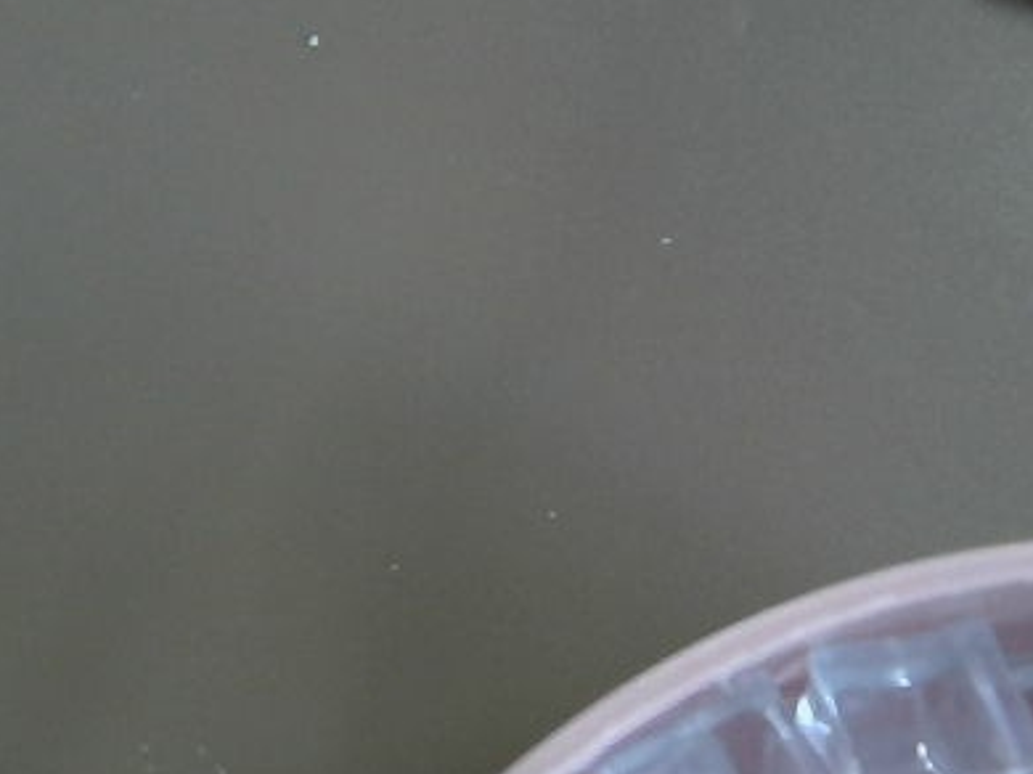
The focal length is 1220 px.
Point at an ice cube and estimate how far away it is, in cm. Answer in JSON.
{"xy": [917, 717], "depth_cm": 17.4}
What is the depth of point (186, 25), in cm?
22.8
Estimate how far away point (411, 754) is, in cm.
21.6
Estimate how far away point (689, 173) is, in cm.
22.5
